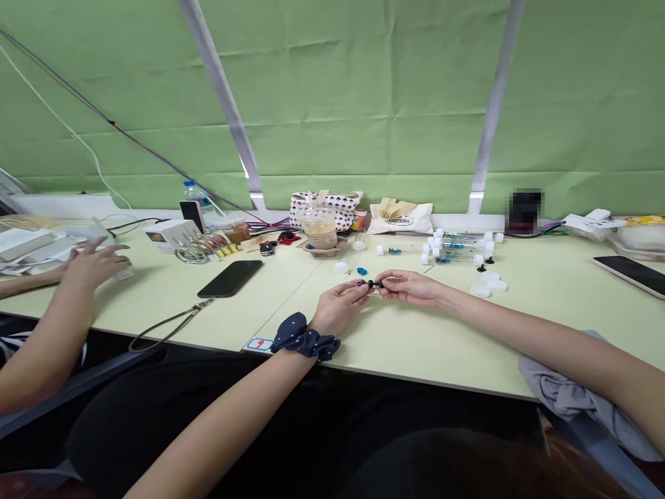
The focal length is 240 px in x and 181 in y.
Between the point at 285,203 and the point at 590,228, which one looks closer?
the point at 590,228

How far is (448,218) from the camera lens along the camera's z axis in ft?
2.294

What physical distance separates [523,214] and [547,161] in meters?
0.186

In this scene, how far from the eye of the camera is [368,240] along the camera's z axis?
708 mm

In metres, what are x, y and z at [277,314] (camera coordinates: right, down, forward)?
(-0.096, 0.161, 0.476)

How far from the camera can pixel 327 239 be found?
0.620 m

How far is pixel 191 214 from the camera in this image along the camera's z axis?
37.93 inches

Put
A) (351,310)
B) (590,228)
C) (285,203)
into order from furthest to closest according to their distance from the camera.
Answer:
(285,203)
(590,228)
(351,310)

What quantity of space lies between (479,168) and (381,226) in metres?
0.372

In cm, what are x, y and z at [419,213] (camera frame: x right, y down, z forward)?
(27.1, -14.5, 70.0)

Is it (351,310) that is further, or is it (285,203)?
(285,203)

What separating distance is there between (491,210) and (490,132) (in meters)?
0.275

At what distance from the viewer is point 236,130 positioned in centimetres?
85.1

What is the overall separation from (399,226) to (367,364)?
0.513m

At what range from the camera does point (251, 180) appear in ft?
3.074

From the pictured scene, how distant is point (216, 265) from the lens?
0.737 meters

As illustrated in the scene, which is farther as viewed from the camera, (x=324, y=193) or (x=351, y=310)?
(x=324, y=193)

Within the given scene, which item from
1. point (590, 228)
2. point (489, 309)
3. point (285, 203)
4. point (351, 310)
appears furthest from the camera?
point (285, 203)

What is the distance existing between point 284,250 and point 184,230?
32.9 centimetres

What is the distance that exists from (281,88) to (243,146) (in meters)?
0.281

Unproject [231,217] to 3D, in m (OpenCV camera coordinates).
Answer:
(-0.301, -0.132, 0.813)

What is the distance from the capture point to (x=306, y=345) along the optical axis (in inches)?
12.74

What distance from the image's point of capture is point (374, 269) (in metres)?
0.559
